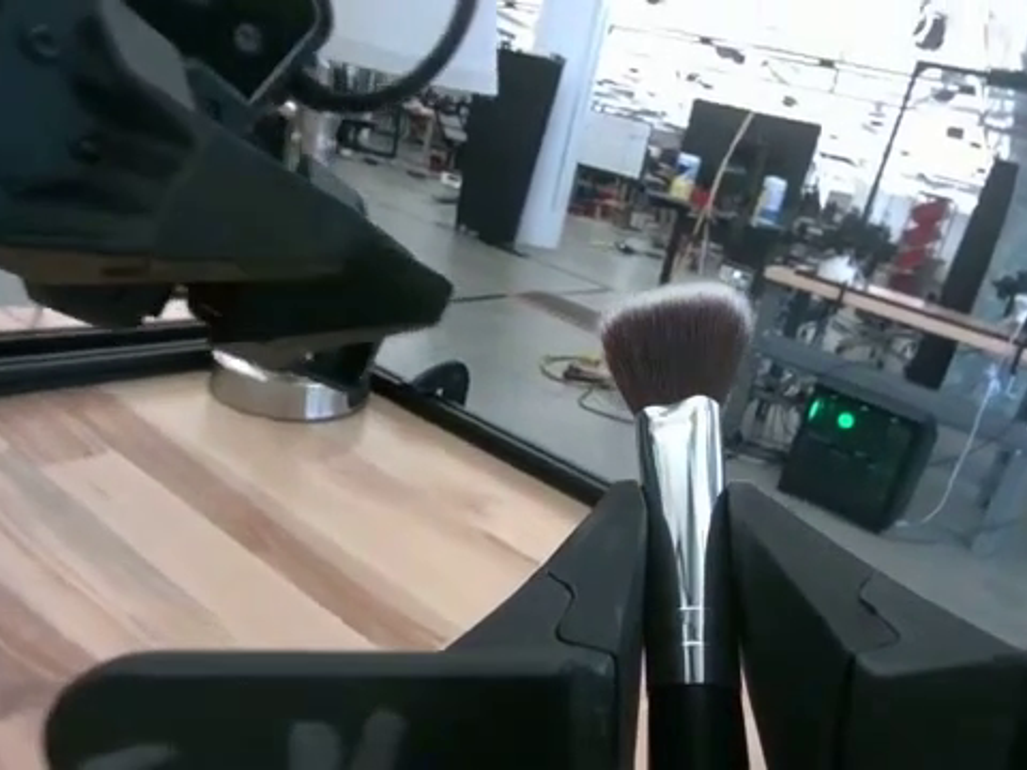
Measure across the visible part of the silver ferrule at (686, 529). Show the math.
Real span ≈ 3.9 cm
Endpoints: (682, 403), (693, 683)
Span in pixels = sqrt((693 - 682)^2 + (683 - 403)^2) = 280 px
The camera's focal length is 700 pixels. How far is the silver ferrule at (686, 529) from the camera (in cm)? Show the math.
Depth = focal length * real span / span in pixels = 700 * 3.9 / 280 = 9.8 cm
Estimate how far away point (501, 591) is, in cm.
42.0
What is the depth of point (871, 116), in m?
4.140
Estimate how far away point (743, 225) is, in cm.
327.7
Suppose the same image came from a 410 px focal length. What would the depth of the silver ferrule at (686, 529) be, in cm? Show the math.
Depth = focal length * real span / span in pixels = 410 * 3.9 / 280 = 5.7 cm
